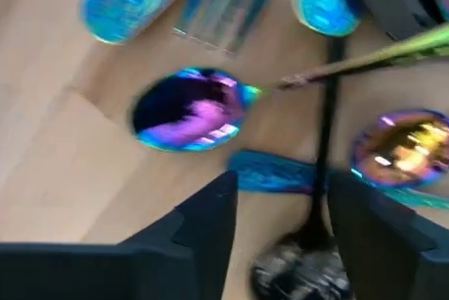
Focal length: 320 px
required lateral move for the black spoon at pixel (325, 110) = right
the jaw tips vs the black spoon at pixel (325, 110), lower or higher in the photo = lower
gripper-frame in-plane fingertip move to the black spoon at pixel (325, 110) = 0.7 inches to the right, then 0.9 inches up
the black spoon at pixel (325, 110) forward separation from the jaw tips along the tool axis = 0.6 inches
